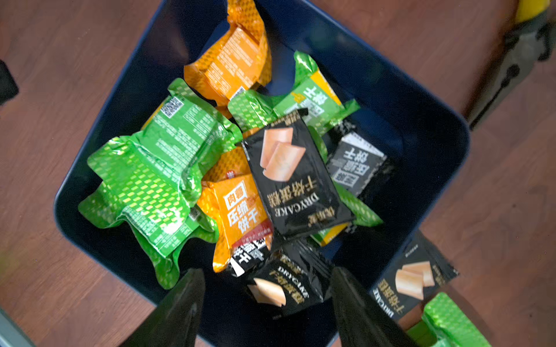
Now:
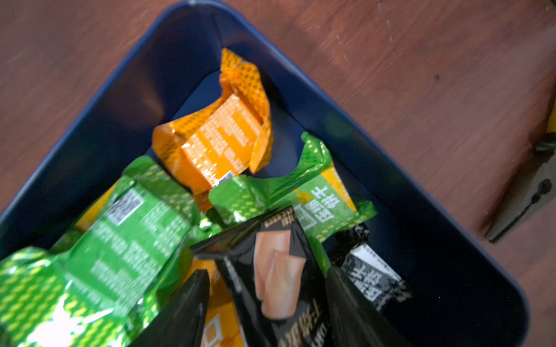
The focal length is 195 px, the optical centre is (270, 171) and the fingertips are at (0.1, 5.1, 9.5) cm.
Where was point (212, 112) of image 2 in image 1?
[224, 44]
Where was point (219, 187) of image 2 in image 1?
[235, 100]
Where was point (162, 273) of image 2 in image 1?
[201, 151]
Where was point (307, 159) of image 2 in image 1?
[300, 74]
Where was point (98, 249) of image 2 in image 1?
[159, 132]
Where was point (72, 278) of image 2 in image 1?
[145, 149]
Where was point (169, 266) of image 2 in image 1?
[206, 149]
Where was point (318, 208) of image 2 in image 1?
[310, 105]
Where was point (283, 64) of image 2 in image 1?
out of view
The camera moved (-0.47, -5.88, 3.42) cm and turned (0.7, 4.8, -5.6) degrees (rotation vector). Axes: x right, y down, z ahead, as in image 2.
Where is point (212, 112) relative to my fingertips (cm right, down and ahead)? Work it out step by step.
Same point in image 1: (224, 44)
Lens distortion: small, but non-square pixels can throw off triangulation
Depth ≈ 10.4 cm
Right of the camera ≈ -3.1 cm
Down from the camera ≈ -2.9 cm
From the fingertips = (right, down, depth) - fingertips = (-3.1, -2.9, 10.4) - (0.1, 5.1, 9.5) = (-3.2, -8.0, 0.9) cm
Is that point where the fingertips would close? no
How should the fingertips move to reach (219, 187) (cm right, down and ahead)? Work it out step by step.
Same point in image 1: (235, 100)
Lens distortion: small
With the camera's turn undone = (235, 100) rotated by (-0.7, -4.8, 5.6) degrees = (225, 98)
Shift in y = 98 - 187 = -89 px
Pixels from centre = 98 - 171 = -73 px
Depth = (focal length · move down - pixels from centre · move ahead) / shift = (195 · (-5.88) - (-73) · 3.42) / (-89) = (-1146.6 - (-249.66)) / (-89) = -896.94 / (-89) = 10.1 cm
Right of the camera = (x - centre x) · depth / focal length = (219 - 270) · 10.1 / 195 = -2.6 cm
Down from the camera = (y - centre y) · depth / focal length = (187 - 171) · 10.1 / 195 = 0.8 cm
From the fingertips = (right, down, depth) - fingertips = (-2.6, 0.8, 10.1) - (0.1, 5.1, 9.5) = (-2.7, -4.3, 0.6) cm
Is that point where the fingertips would close? no
